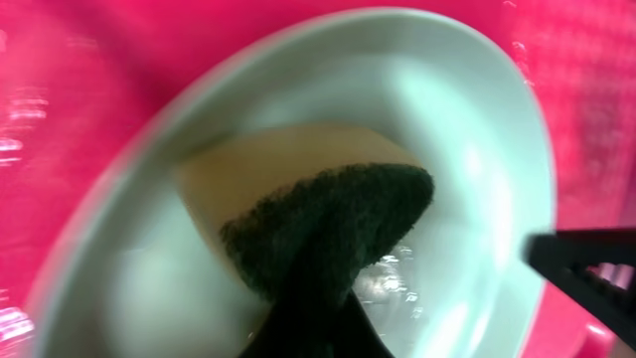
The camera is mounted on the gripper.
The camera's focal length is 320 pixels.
Seen from the camera, the point at (180,237) lies at a depth of 79 mm.
The point at (143,65) appears at a camera distance of 70 mm.
The camera sees the point at (71,131) at a depth of 65 mm.
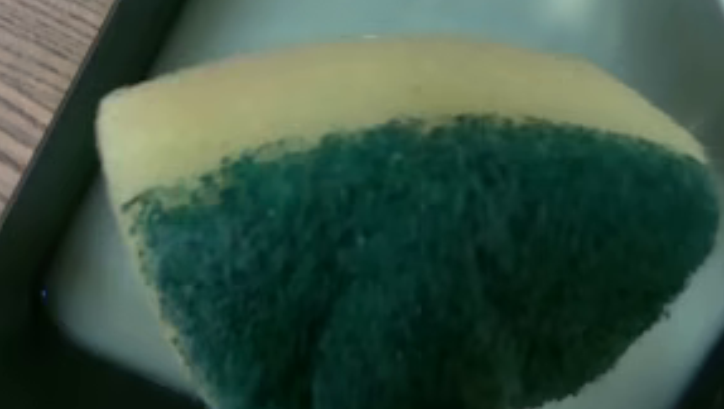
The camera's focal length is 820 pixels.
Seen from the camera, the point at (16,314) lies at a depth of 196 mm.
The point at (3,29) appears at a camera distance of 196 mm.
The camera sees the point at (281,306) at a depth of 76 mm.
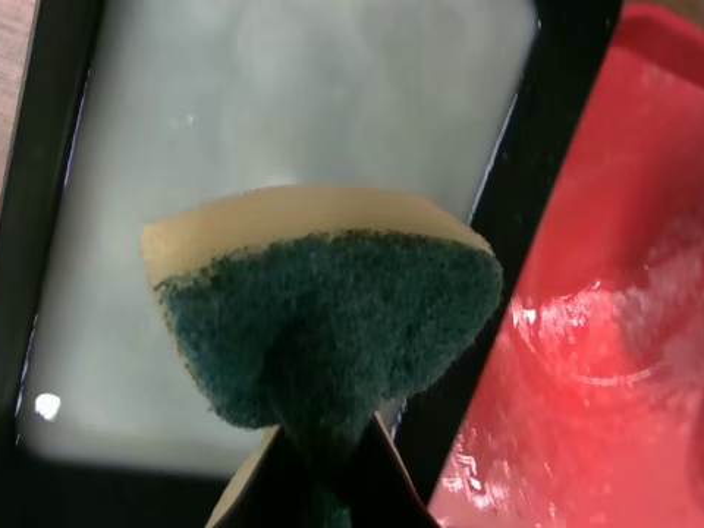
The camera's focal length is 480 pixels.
Seen from the camera, the point at (321,267) lies at a depth of 71 mm.
The point at (396,266) appears at a camera distance of 75 mm.
The camera sees the point at (160,503) at a depth of 203 mm.
